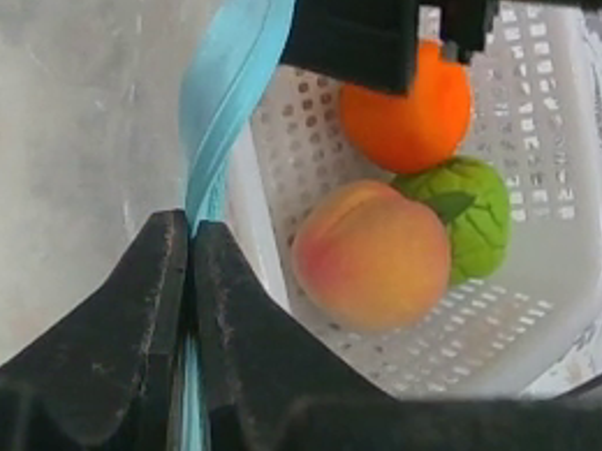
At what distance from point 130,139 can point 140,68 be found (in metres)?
0.034

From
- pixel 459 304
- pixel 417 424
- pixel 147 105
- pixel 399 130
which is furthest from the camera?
pixel 459 304

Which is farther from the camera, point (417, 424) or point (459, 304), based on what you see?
point (459, 304)

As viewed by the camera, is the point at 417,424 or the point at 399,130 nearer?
the point at 417,424

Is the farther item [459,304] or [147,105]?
[459,304]

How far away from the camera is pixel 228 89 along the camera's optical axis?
0.497 feet

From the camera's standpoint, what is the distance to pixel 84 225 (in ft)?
1.309

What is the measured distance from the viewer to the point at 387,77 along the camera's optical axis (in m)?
0.343

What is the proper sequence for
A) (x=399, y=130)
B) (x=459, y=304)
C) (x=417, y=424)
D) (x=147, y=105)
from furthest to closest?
(x=459, y=304) → (x=399, y=130) → (x=147, y=105) → (x=417, y=424)

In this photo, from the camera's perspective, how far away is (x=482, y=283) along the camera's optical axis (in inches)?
21.04

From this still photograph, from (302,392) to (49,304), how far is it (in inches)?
12.83

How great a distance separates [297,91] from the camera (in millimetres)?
490

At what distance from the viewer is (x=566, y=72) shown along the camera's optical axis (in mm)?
505

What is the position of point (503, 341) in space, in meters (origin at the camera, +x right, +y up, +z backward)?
(0.102, -0.058, -0.487)

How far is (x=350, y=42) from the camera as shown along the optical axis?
0.345m

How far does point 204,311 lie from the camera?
0.104 meters

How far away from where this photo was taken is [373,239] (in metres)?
0.443

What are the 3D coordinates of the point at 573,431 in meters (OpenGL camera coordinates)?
(0.010, -0.007, -0.035)

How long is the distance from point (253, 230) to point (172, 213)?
0.188m

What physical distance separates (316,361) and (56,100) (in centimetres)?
32.4

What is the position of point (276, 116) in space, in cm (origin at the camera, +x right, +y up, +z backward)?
(-1.3, 5.8, -47.9)

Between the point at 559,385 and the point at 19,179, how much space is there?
47.3 cm

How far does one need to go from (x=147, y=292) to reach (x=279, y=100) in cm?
38.0
